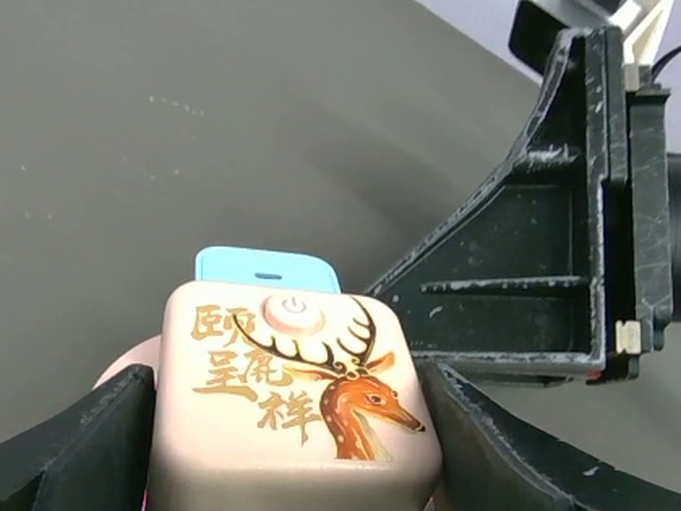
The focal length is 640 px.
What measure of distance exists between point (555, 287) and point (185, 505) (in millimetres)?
121

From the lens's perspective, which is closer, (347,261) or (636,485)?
(636,485)

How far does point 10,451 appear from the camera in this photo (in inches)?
3.46

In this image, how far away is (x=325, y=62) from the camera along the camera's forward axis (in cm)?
38.1

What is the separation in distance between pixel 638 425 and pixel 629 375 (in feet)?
0.386

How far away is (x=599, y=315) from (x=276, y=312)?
0.315 ft

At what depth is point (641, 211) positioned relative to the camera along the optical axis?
18.5cm

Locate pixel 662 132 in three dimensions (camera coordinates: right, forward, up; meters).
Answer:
(0.093, 0.194, 0.035)

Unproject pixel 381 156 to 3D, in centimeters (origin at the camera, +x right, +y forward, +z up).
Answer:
(2.1, 34.9, 5.3)

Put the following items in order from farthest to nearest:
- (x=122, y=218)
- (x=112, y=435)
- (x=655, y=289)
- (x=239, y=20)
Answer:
(x=239, y=20) > (x=122, y=218) > (x=655, y=289) > (x=112, y=435)

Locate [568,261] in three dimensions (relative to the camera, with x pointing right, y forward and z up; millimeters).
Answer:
(65, 189, -2)

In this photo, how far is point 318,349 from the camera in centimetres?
12.8

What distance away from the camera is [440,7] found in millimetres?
500

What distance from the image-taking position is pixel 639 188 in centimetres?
18.7

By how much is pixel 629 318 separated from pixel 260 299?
0.109 meters

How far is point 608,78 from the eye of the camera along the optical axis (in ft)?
0.624

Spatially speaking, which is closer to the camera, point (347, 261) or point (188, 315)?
point (188, 315)

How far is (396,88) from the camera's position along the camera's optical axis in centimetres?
38.9

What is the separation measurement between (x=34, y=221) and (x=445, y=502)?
0.208 metres

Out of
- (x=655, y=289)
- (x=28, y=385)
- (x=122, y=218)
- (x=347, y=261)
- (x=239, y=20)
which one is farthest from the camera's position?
(x=239, y=20)

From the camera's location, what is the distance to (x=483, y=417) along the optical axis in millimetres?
109

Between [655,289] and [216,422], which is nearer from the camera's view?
[216,422]

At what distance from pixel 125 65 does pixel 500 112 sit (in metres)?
0.224
